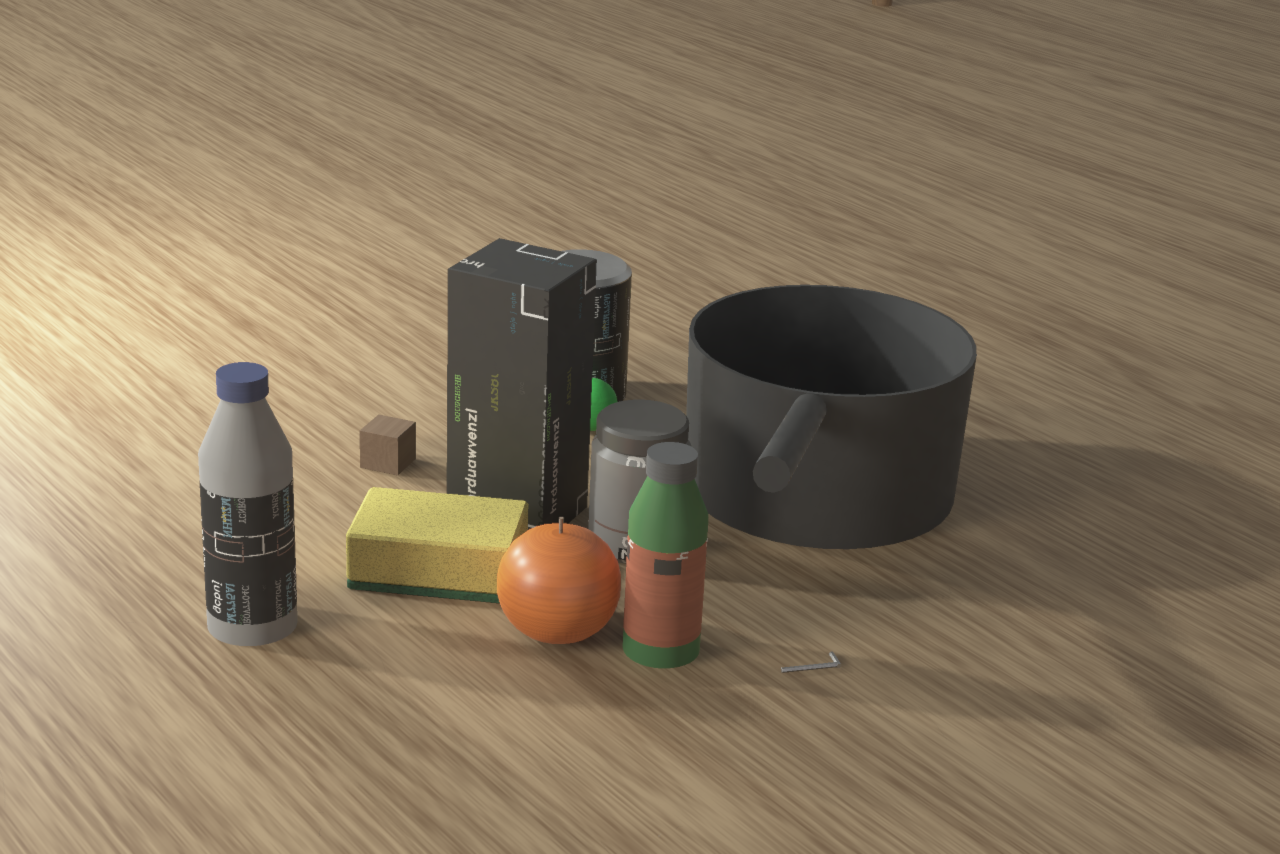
* **camera-to-box located at (521, 377) distance:** 1.31 m.
* **camera-to-point (456, 339) distance:** 1.32 m.
* **camera-to-bottle located at (666, 561) distance:** 1.19 m.
* **camera-to-hex key located at (814, 666) distance:** 1.23 m.
* **camera-to-point (418, 339) distance:** 1.66 m.
